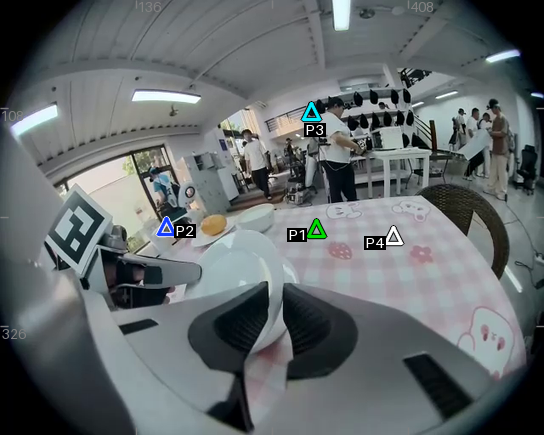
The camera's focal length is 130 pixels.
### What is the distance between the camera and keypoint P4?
16.4 centimeters

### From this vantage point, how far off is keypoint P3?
193.9 centimeters

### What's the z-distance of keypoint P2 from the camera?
128.3 centimeters

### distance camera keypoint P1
25.6 centimeters

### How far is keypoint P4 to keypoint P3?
277.4 centimeters

